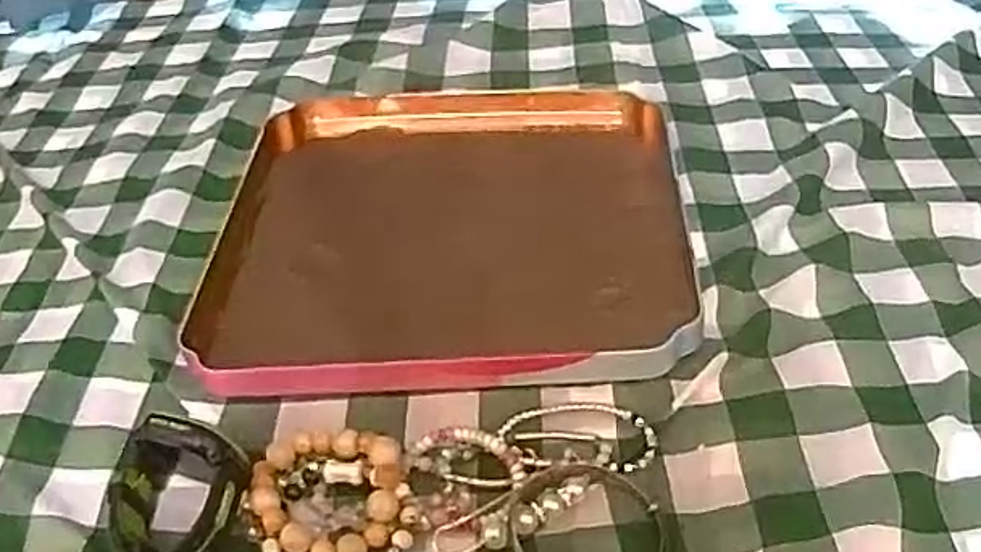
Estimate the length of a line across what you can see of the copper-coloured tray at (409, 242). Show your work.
True span ≈ 25.9 cm
Edges: (213, 253), (685, 228)
Apparent span = √((685 - 213)² + (253 - 228)²) = 473 px
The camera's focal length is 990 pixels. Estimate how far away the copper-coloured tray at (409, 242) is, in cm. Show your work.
Depth = focal length · true span / apparent span = 990 · 25.9 / 473 = 54.2 cm
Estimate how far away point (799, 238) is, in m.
0.52
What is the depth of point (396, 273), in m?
0.52
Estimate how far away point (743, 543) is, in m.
0.37
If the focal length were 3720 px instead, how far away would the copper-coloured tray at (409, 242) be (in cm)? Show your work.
Depth = focal length · true span / apparent span = 3720 · 25.9 / 473 = 203.7 cm
